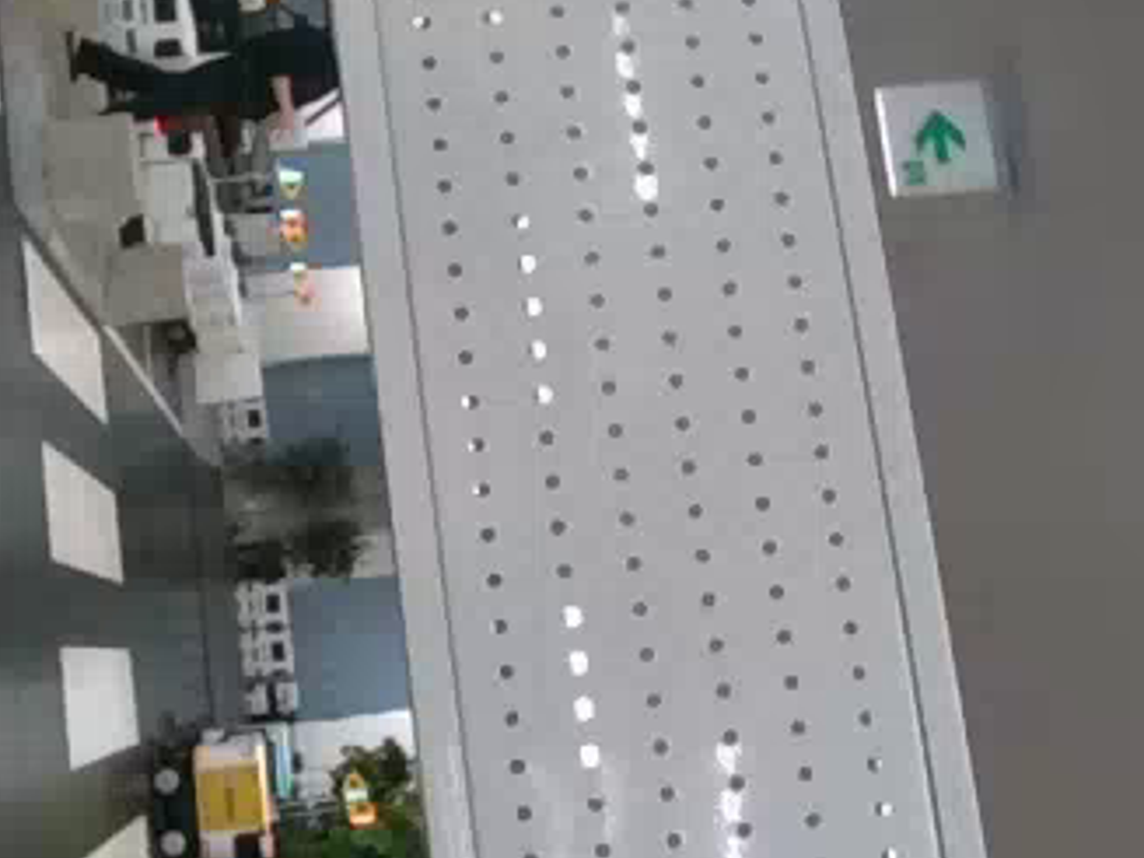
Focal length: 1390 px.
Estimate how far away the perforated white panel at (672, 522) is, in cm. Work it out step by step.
True size ≈ 18.8 cm
Edge pixels: (400, 556), (920, 492)
Size in the image = √((920 − 400)² + (556 − 492)²) = 524 px
Distance = focal length × true size / size in the image = 1390 × 18.8 / 524 = 49.9 cm
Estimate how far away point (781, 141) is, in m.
0.513
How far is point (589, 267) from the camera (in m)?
0.500
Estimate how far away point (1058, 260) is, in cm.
238.7
